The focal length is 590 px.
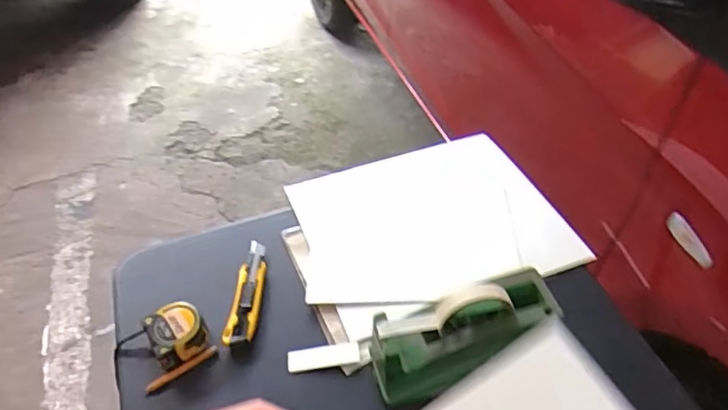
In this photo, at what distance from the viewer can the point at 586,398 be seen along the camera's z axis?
38.4 cm

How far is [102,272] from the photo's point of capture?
174.3cm

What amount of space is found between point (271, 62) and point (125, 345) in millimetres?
2088

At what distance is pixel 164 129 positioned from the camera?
2.273m

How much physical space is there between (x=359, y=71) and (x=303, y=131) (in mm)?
486

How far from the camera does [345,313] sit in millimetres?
751

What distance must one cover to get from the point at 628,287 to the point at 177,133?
1670mm

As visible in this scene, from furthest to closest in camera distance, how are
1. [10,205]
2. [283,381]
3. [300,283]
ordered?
[10,205], [300,283], [283,381]

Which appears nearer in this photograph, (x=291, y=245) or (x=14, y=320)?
(x=291, y=245)

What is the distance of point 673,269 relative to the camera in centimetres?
121.4

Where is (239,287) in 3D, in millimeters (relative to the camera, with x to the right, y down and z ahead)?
(-159, 106, 757)

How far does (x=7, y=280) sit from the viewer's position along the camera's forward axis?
1.765 m

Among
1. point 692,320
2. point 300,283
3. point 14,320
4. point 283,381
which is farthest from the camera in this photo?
point 14,320

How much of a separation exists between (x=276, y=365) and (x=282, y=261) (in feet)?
0.532

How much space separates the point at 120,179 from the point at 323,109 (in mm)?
789

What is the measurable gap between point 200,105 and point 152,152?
1.142 ft

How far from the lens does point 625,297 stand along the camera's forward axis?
121.3cm

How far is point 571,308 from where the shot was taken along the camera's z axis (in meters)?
0.727

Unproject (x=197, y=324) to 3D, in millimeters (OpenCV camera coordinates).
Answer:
(-201, 143, 714)

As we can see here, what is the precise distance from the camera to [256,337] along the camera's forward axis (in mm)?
722

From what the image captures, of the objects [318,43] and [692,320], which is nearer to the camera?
[692,320]

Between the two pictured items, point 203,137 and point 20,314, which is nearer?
point 20,314

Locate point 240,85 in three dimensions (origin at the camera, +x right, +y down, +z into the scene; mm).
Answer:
(-520, -503, 2505)
